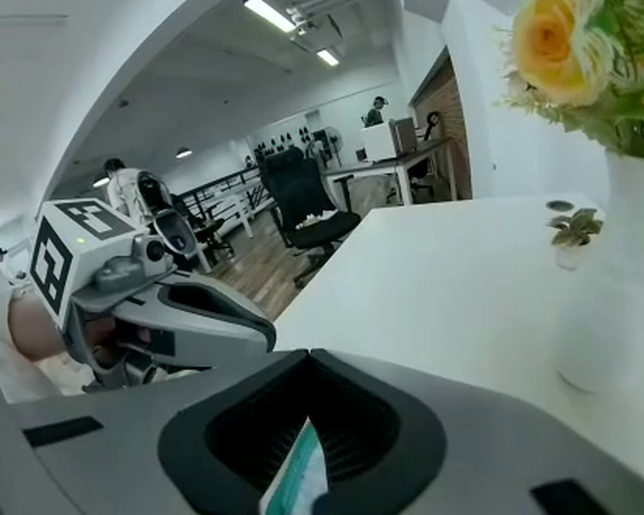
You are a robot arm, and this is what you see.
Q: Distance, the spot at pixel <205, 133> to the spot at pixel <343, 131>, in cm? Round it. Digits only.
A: 268
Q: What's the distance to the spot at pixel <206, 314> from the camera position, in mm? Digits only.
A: 143
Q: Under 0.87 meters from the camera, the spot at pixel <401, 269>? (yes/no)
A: Yes.
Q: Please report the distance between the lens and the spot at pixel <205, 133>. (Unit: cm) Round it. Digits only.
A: 386
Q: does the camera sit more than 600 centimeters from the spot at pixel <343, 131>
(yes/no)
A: No.
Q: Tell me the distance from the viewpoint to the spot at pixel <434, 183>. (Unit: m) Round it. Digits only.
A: 3.03
